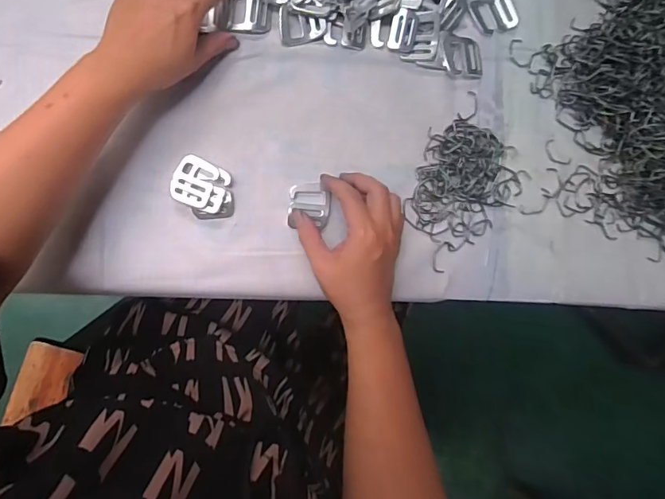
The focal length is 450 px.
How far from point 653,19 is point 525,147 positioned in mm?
184

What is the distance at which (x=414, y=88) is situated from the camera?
0.452 meters

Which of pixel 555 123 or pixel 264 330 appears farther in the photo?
pixel 264 330

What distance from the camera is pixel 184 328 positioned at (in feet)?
1.506

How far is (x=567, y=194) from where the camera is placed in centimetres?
48.6

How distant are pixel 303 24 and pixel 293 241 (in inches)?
8.34

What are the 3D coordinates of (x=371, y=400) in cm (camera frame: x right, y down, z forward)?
(2.9, 12.0, 38.9)

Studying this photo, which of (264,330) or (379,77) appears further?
(264,330)

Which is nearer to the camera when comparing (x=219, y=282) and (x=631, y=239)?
(x=219, y=282)

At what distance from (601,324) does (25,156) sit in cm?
159.5

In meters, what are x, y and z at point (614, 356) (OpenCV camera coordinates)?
(0.845, 0.313, 1.531)

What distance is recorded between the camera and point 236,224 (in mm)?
418

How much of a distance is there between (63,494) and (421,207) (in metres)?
0.362

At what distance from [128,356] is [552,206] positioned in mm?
450

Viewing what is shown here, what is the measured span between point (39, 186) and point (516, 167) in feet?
1.413

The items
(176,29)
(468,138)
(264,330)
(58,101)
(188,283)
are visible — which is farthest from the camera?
(264,330)

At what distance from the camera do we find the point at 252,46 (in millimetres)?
417

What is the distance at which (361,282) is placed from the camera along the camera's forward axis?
387mm

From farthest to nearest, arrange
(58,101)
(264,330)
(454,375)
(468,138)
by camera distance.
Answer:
1. (454,375)
2. (264,330)
3. (468,138)
4. (58,101)

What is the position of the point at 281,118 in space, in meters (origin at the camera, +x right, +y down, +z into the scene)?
(-0.051, -0.127, 0.425)

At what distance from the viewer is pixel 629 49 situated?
471 mm

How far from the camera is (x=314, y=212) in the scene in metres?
0.424

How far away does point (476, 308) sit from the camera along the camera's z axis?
1.271 meters
